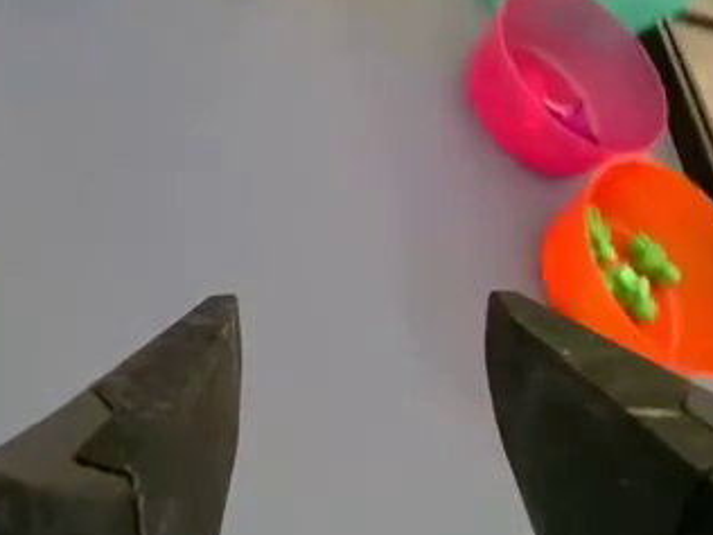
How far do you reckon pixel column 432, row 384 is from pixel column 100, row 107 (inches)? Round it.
8
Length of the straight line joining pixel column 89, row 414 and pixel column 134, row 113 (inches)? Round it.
11
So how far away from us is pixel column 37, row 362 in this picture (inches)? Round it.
10
